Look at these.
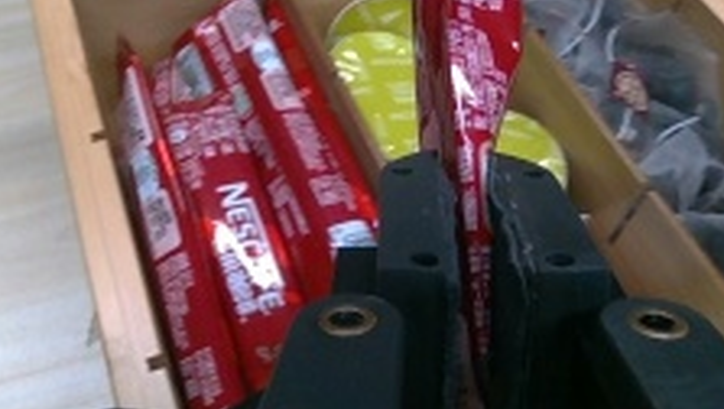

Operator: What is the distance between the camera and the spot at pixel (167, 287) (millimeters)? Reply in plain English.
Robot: Roughly 183 millimeters.
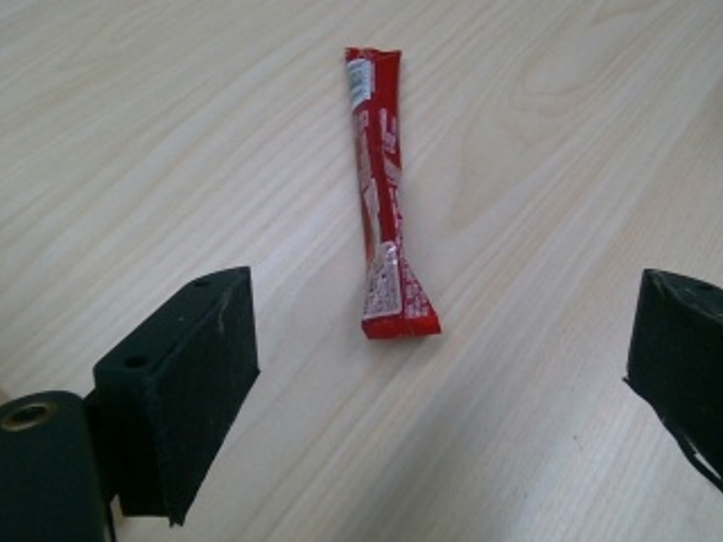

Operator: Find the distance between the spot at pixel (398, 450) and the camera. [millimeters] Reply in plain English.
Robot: I'd estimate 157 millimeters.
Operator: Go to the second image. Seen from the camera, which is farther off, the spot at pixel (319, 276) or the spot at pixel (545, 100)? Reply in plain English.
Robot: That would be the spot at pixel (545, 100).
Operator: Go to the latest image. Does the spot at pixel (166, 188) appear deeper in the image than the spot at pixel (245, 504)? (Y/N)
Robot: Y
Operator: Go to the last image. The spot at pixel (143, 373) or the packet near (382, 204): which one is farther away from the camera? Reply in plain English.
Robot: The packet near (382, 204), by depth.
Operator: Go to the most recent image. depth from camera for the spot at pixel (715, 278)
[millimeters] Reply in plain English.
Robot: Roughly 184 millimeters.
